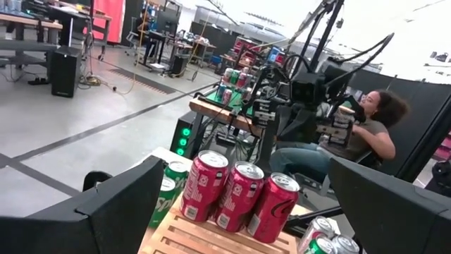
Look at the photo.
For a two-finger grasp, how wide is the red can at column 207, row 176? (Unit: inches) 2.5
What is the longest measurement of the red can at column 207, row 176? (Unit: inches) 5.1
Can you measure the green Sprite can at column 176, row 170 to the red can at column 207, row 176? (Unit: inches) 10.5
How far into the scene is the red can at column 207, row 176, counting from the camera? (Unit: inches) 15.2
